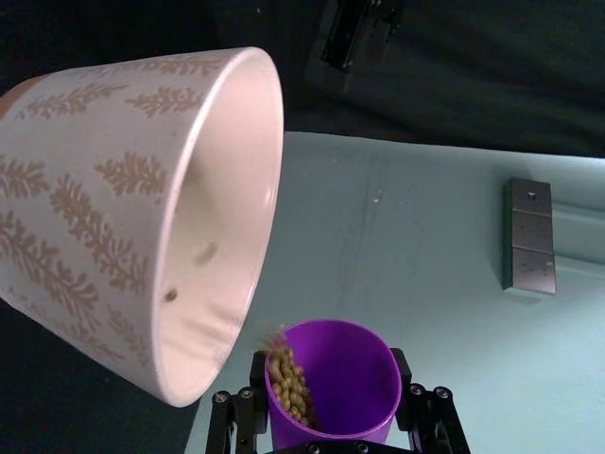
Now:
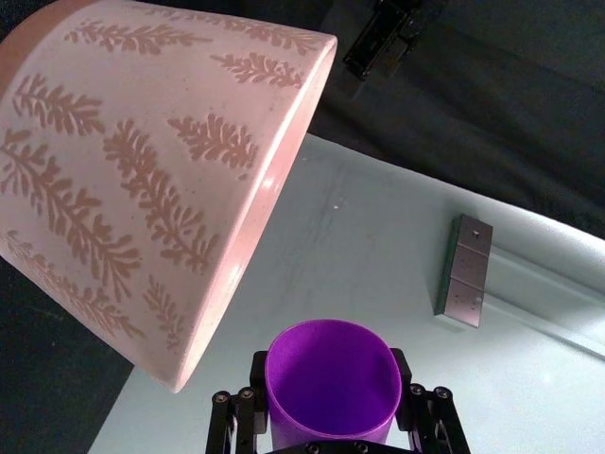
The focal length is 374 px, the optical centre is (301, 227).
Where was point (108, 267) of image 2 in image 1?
[77, 304]
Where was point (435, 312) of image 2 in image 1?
[503, 286]
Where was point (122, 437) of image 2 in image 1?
out of view
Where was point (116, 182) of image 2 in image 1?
[65, 229]
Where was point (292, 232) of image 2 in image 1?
[336, 234]
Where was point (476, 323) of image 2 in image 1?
[552, 290]
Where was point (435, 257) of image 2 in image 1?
[491, 229]
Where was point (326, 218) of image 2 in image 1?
[368, 213]
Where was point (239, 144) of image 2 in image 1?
[151, 173]
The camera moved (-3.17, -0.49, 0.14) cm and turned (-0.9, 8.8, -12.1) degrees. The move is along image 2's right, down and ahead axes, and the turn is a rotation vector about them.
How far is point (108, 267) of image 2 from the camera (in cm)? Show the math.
Match in image 1: (77, 304)
Lens distortion: small
Without the rotation = (77, 304) rotated by (0.9, -8.8, 12.1) degrees = (-21, 246)
Shift in x = -21 − 108 = -129 px
Pixels from centre = -21 − 301 = -322 px
Depth = (focal length × move right − pixels from centre × move ahead) ÷ shift = (374 × (-3.17) − (-322) × 0.14) ÷ (-129) = (-1185.58 − (-45.08)) ÷ (-129) = -1140.5 ÷ (-129) = 8.8 cm
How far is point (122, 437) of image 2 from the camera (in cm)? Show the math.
Match in image 1: out of view, so can't triangulate
Depth ≈ 61.6 cm
